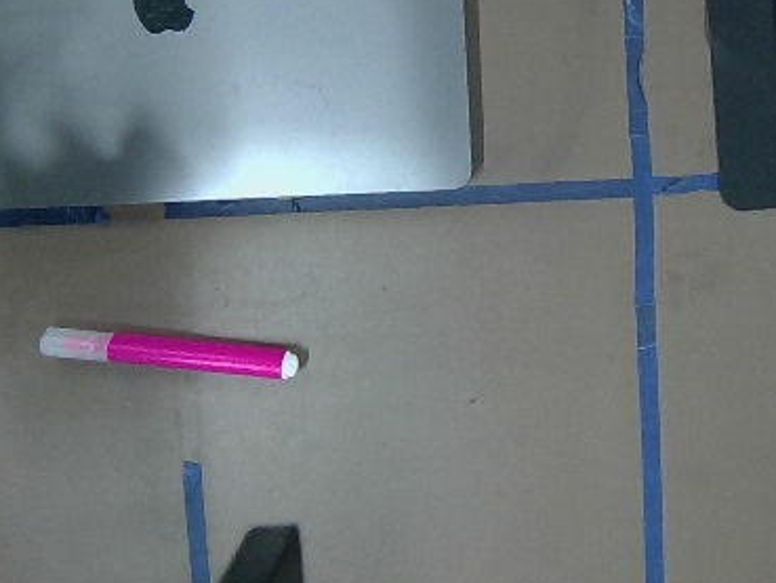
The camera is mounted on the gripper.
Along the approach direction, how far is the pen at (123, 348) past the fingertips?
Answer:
Roughly 33.2 cm
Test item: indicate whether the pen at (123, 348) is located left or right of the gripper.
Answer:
Left
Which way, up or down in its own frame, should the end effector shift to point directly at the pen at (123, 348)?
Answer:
Down
